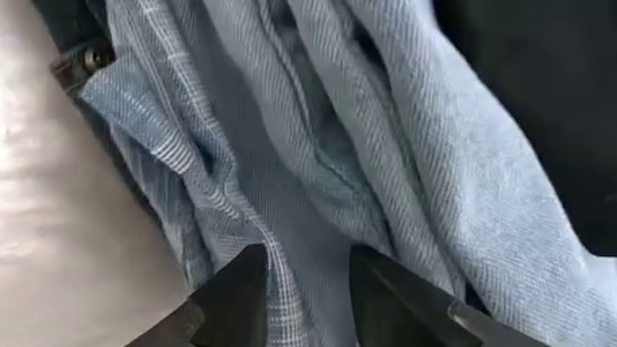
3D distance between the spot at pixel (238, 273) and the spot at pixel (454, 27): 8.7 centimeters.
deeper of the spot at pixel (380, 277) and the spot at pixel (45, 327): The spot at pixel (45, 327).
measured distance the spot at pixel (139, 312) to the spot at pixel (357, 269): 11.1 centimeters.
